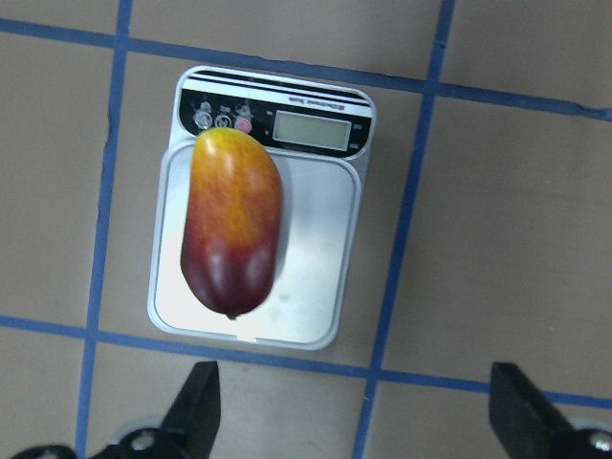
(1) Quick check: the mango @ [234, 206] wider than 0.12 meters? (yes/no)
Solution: no
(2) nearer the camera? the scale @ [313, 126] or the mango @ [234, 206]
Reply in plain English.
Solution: Pretty sure it's the mango.
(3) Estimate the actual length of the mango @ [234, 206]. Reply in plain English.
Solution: Around 0.108 meters, longest side.
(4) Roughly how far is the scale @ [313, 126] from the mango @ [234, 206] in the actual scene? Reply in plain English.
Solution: ~0.103 meters
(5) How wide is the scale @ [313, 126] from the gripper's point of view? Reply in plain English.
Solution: About 0.142 meters across.
